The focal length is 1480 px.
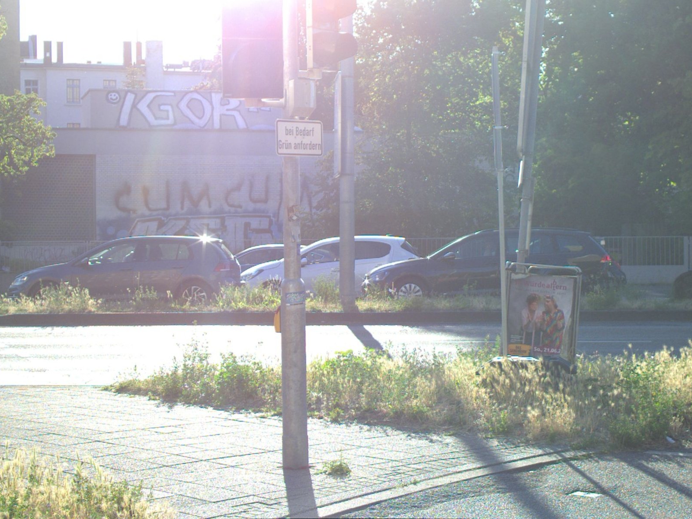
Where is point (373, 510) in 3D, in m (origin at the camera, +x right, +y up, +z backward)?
(0.16, -1.41, -8.37)

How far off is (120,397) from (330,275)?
1582cm

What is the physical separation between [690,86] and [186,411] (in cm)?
3168

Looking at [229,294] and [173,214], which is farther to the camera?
[173,214]

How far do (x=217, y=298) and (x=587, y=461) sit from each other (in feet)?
53.9

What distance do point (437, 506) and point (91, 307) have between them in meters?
15.4

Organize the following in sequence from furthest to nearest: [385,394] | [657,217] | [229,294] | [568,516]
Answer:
[657,217] → [229,294] → [385,394] → [568,516]

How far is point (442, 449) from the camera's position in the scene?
34.4 feet

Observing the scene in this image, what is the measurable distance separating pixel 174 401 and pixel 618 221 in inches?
1436

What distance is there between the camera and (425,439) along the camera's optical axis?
11012mm

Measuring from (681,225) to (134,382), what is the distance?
3223cm

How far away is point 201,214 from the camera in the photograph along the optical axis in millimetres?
50329

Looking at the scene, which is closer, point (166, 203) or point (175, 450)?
point (175, 450)

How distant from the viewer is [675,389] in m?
11.8

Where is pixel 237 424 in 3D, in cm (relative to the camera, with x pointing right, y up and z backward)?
(-86, -130, -1173)

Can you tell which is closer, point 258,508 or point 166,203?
point 258,508

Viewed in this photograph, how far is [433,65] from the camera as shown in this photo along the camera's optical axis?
4115 centimetres

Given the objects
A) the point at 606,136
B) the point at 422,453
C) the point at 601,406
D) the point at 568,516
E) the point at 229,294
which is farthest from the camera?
the point at 606,136

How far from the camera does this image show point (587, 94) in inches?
2151

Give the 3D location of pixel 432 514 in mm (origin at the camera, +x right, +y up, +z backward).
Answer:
(479, -1407, -8230)

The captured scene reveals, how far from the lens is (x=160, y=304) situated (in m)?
24.4

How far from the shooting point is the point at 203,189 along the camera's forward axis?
50.3 metres

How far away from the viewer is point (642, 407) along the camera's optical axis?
37.9ft
